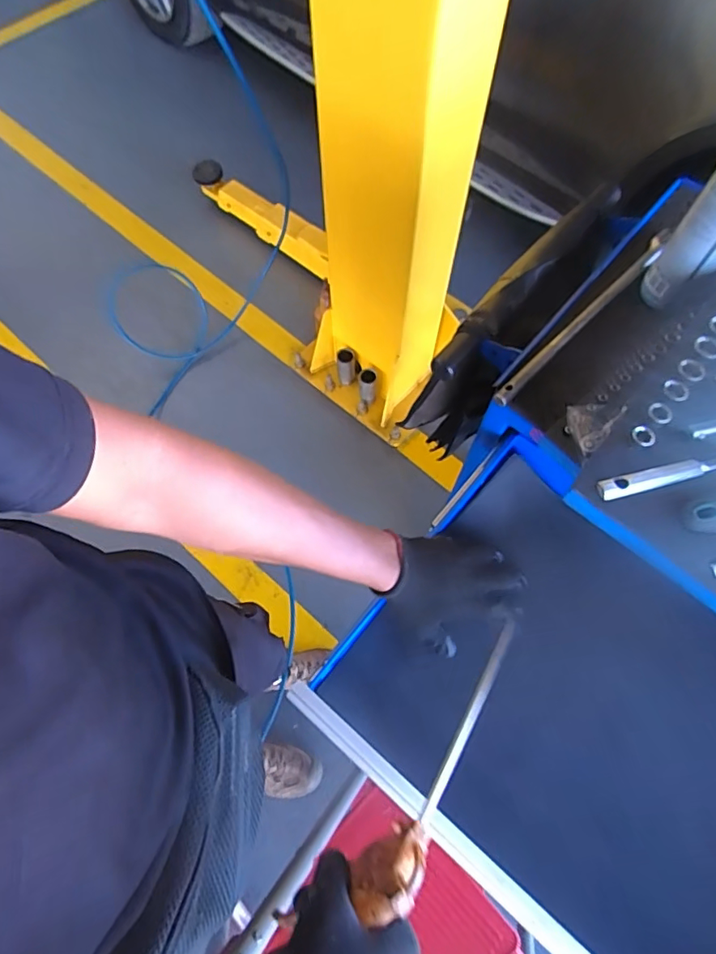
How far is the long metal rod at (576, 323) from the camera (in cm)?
63.0
